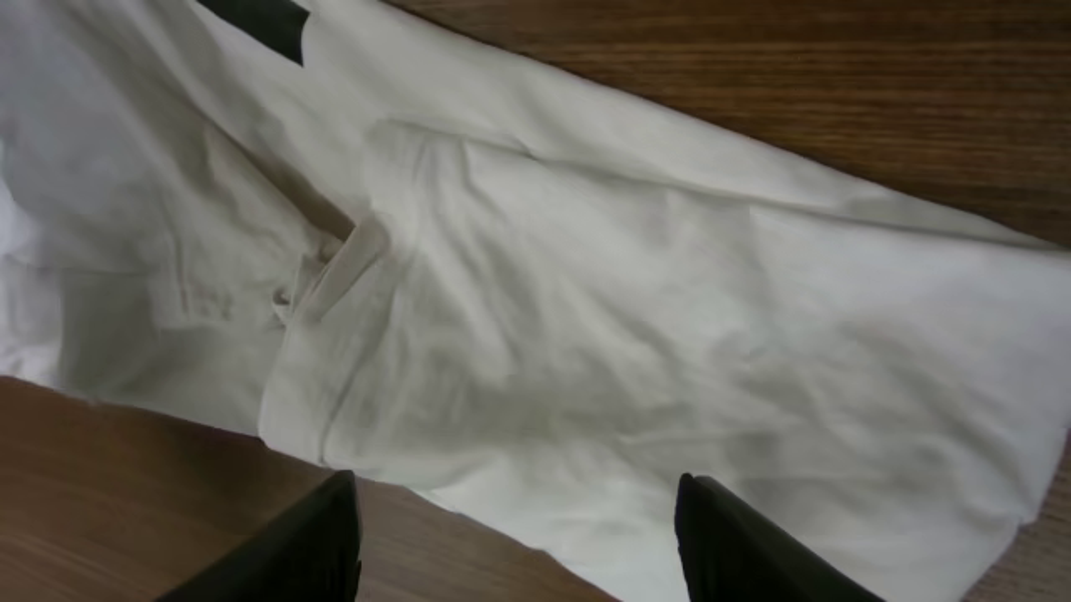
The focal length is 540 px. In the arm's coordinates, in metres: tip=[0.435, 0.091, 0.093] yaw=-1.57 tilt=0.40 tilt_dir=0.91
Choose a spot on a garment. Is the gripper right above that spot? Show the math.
Garment: at (671, 318)
Going straight down, the gripper lands at: (623, 346)
Gap right in the picture ~ 0.016 m
Gap up in the picture ~ 0.012 m
Picture right, in the arm's axes = (cos(yaw), sin(yaw)) = (cos(-1.57), sin(-1.57)) = (0.001, -1.000)
Picture up, in the arm's axes = (-sin(yaw), cos(yaw)) = (1.000, 0.001)
Move = gap right * picture right + gap up * picture up = 0.016 * (0.001, -1.000) + 0.012 * (1.000, 0.001) = (0.012, -0.016) m
New position = tip + move = (0.435, 0.091) + (0.012, -0.016) = (0.447, 0.075) m
Distance to move = sqrt(0.012**2 + (-0.016)**2) = 0.02000 m
Lined up (within 0.02 m)? 0.02000 >= 0.02, so no
